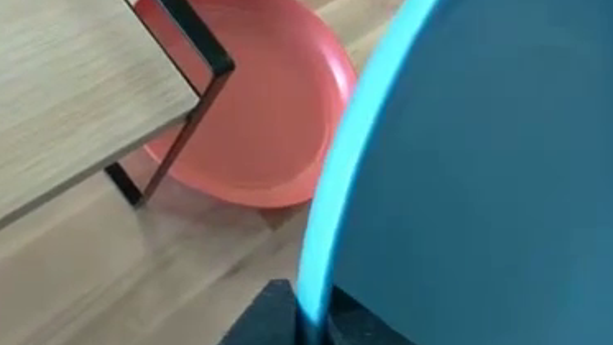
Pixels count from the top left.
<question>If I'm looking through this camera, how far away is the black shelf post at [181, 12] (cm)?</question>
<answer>20.8 centimeters.</answer>
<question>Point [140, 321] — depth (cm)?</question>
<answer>32.7 centimeters.</answer>
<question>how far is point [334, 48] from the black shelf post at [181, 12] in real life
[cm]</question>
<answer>26.0 centimeters.</answer>
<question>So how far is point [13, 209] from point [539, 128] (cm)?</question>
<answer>17.2 centimeters.</answer>
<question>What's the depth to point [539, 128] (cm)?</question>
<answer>14.1 centimeters.</answer>
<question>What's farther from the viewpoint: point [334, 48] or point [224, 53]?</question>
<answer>Point [334, 48].</answer>
